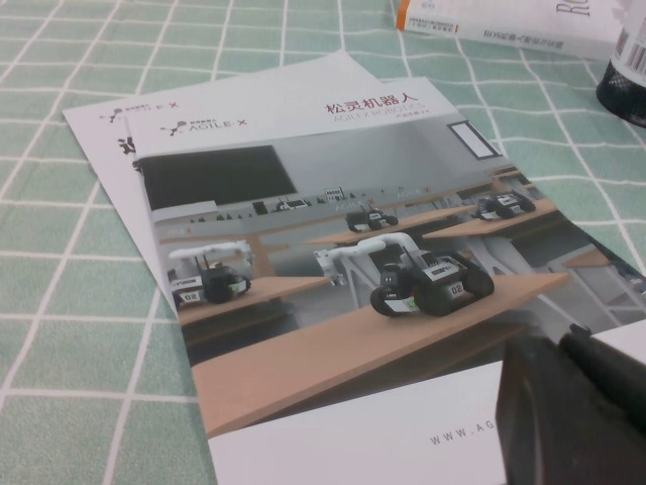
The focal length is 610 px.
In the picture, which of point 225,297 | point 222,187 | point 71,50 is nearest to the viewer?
point 225,297

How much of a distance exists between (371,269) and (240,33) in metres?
0.292

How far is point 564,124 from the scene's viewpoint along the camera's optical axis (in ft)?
1.332

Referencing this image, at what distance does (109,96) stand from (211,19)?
13.9 centimetres

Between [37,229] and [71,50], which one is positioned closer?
[37,229]

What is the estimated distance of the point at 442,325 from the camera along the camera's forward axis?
0.267m

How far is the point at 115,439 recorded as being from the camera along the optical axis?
0.233m

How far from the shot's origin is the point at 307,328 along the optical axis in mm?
264

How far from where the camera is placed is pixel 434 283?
0.282 metres

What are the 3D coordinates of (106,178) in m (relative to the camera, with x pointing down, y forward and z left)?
(-0.040, 0.353, 0.125)

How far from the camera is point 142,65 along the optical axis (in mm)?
455

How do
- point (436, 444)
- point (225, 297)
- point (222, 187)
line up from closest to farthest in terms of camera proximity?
point (436, 444)
point (225, 297)
point (222, 187)

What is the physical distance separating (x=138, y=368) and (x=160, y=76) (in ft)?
0.844

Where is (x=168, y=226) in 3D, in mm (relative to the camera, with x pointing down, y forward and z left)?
(-11, 314, 80)

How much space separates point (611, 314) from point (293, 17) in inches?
14.63

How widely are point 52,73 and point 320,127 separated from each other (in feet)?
0.666

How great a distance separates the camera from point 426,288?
280mm

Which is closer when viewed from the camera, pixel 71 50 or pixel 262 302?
pixel 262 302

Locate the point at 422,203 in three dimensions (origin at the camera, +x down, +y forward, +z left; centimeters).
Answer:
(-2.4, 33.3, -5.3)

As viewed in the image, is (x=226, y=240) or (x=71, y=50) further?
(x=71, y=50)

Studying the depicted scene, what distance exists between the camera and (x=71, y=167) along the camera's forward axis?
362mm

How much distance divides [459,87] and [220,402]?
30.3 centimetres

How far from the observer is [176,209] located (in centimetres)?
32.4
